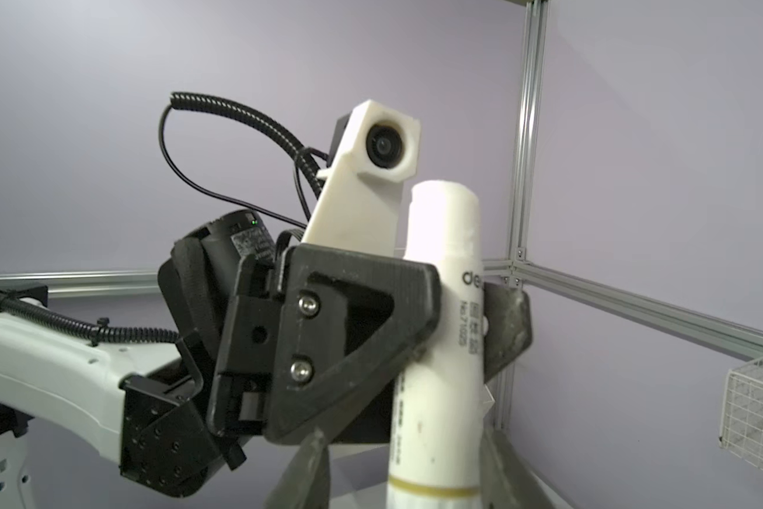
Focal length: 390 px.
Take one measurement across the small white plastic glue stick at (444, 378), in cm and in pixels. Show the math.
Real size ≈ 2.3 cm
Endpoints: (398, 378), (482, 378)
Apparent size = 482 − 398 = 84 px
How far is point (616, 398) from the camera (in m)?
0.701
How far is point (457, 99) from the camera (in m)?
0.819
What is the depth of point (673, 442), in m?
0.613
